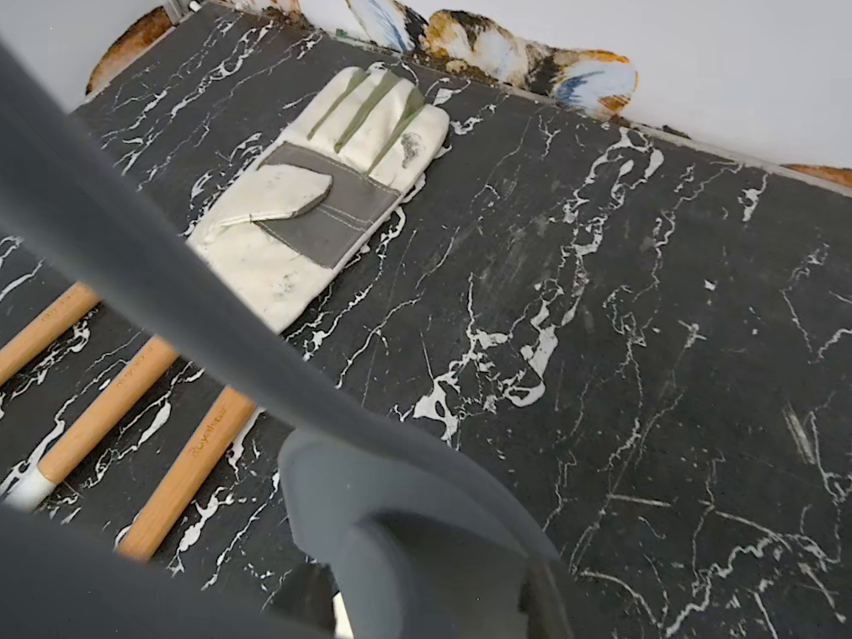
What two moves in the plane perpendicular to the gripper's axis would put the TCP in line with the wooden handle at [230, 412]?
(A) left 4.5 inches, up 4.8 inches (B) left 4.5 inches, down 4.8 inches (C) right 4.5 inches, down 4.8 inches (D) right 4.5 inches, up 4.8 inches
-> B
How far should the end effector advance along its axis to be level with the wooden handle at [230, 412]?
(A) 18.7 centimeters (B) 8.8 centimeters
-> A
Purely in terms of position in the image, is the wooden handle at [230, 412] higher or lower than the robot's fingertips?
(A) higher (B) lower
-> A
